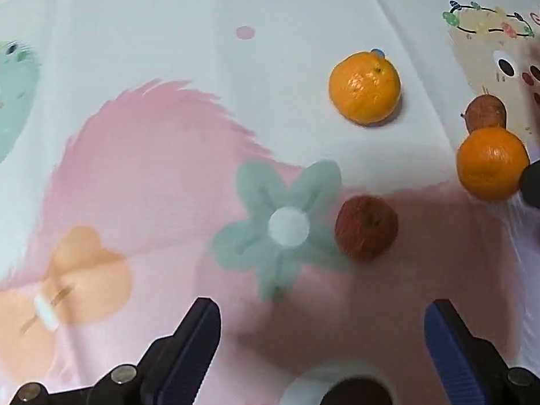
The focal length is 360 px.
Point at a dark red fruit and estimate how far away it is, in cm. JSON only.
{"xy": [367, 227], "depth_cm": 16.8}
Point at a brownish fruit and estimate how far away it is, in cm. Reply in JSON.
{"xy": [486, 113], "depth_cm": 20.5}
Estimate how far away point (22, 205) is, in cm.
14.8
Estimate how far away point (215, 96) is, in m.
0.190
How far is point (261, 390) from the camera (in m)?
0.157
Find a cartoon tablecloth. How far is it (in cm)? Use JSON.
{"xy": [137, 181], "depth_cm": 16.8}
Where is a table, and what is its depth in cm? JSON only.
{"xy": [206, 14], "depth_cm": 20.3}
